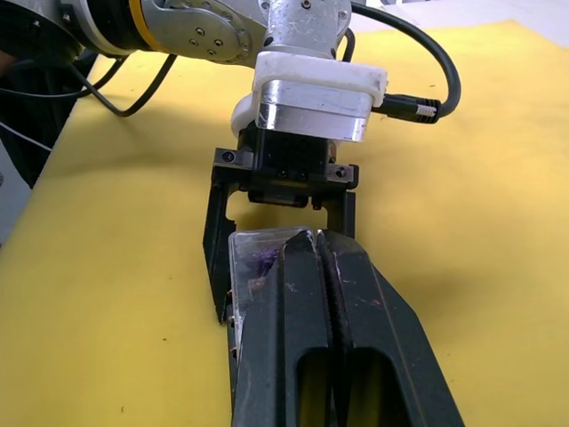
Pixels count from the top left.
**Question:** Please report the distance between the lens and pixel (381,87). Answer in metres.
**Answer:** 0.117 m

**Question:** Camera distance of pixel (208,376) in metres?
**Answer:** 0.154 m

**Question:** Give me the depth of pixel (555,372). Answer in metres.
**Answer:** 0.147 m

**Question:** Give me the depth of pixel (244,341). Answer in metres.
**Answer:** 0.060 m

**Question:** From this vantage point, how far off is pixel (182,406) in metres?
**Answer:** 0.146 m

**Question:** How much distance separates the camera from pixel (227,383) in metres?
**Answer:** 0.152 m

